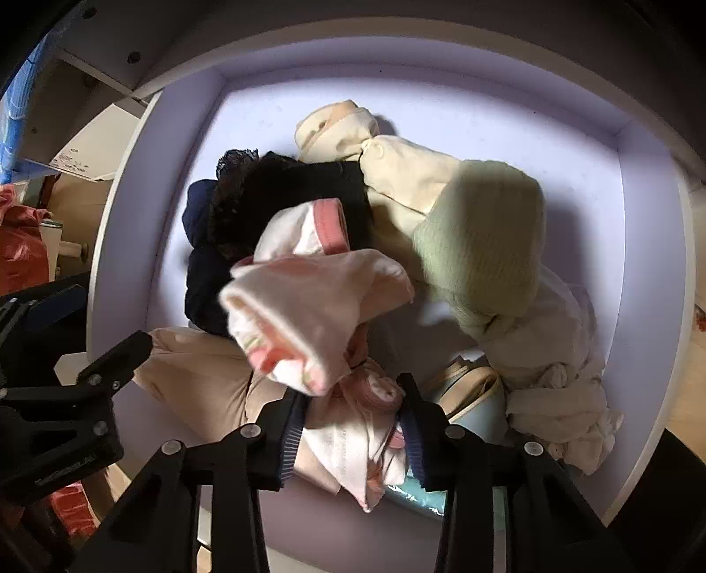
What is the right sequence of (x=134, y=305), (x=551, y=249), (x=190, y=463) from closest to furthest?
(x=190, y=463) < (x=551, y=249) < (x=134, y=305)

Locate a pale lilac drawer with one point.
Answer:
(649, 220)

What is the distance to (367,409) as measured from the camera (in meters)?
0.10

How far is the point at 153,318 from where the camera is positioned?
0.24 metres

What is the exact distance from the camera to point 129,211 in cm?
18.8

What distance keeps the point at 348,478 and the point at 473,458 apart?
0.191 feet

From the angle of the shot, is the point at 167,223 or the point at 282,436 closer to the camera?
the point at 282,436

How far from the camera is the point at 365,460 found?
9.2cm

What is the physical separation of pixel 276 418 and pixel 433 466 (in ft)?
0.16

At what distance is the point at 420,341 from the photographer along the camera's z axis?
16.8 centimetres

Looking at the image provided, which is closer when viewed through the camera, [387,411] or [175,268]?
[387,411]

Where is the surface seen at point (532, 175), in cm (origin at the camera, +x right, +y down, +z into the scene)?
(12.7, -9.2, 14.3)

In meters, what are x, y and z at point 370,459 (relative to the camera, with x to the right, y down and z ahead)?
(0.007, 0.059, 0.093)

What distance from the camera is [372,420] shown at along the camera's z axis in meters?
0.09

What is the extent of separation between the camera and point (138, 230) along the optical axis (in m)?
0.21

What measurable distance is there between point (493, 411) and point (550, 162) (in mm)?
178

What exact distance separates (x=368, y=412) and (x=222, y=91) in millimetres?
338

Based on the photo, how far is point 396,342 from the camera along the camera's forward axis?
0.17 metres
